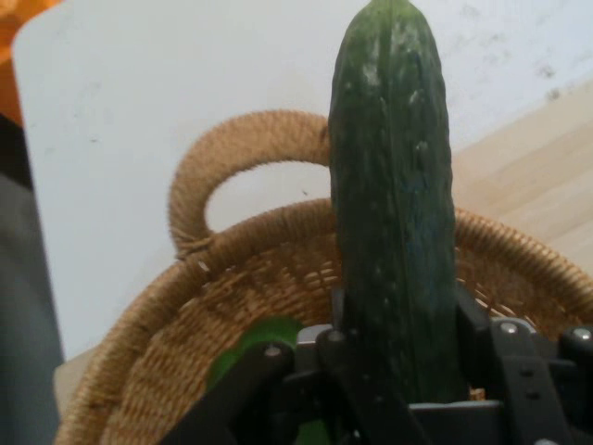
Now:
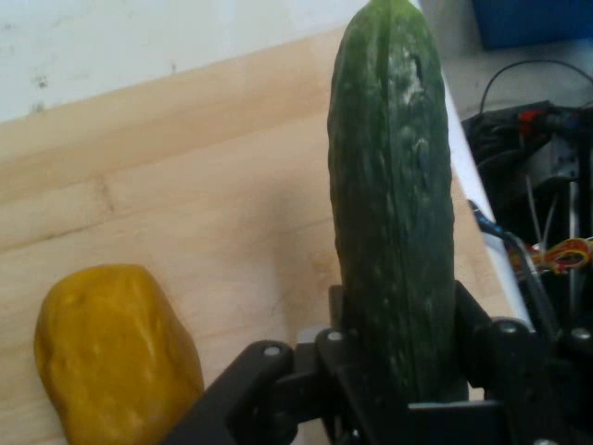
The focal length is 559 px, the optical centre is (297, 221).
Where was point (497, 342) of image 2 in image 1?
on the gripper
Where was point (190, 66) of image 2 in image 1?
out of view
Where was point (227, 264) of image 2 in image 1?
out of view
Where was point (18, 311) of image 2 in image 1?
out of view
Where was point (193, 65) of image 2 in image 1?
out of view
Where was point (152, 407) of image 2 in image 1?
out of view
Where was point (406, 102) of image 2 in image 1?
moved
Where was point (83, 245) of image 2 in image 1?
out of view
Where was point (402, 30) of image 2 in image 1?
moved
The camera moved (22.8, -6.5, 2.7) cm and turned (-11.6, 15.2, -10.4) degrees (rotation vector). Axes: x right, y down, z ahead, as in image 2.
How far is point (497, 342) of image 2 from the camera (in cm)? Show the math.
Match in image 1: it moves with the camera, so can't triangulate
Estimated depth ≈ 12.7 cm
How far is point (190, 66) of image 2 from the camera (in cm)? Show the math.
Match in image 1: out of view, so can't triangulate
Estimated depth ≈ 33.2 cm
